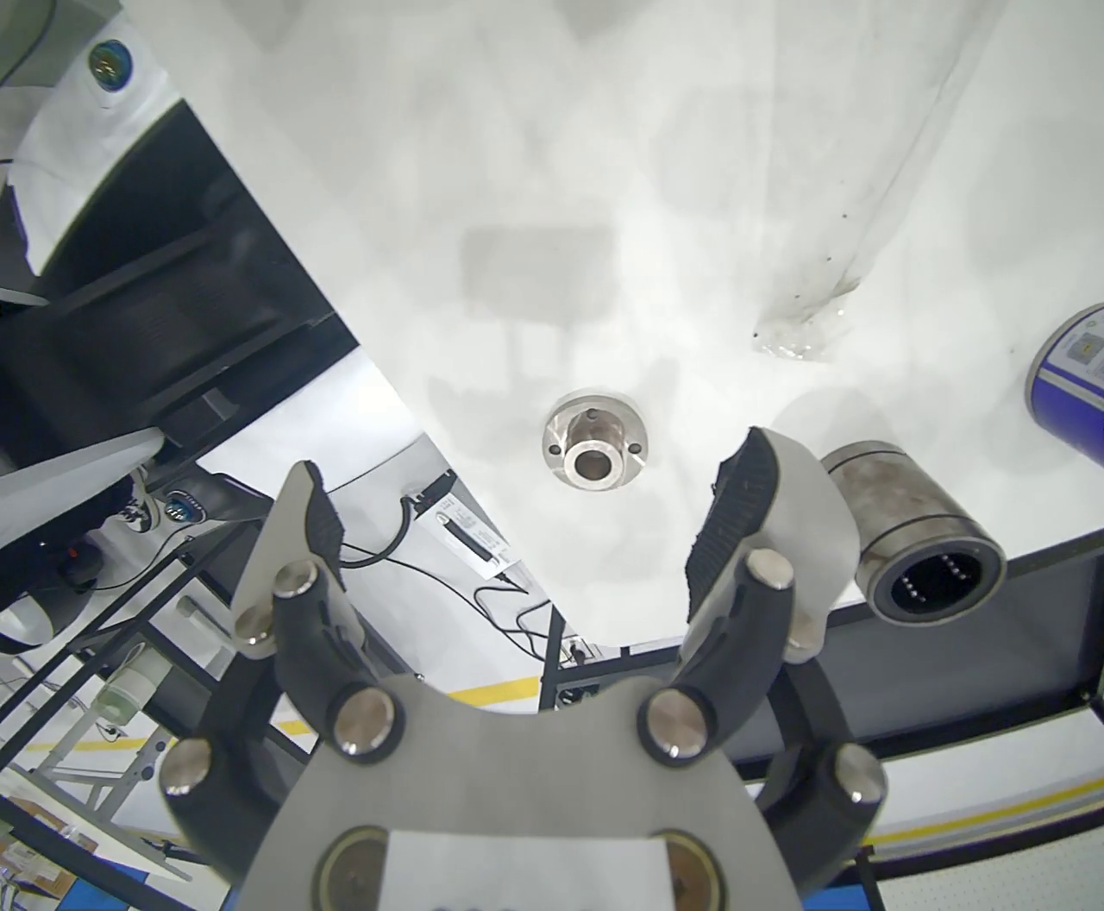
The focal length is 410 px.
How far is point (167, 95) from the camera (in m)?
0.38
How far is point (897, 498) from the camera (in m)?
0.16
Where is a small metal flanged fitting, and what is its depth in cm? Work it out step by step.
Pixel: (596, 441)
Edges: (542, 442), (647, 442)
Span in the image = 647 − 542 = 105 px
Actual span ≈ 5.6 cm
Depth = focal length × actual span ÷ span in the image = 410 × 5.6 ÷ 105 = 21.9 cm
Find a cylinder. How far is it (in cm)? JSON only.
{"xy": [941, 549], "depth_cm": 14.2}
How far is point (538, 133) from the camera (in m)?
0.16
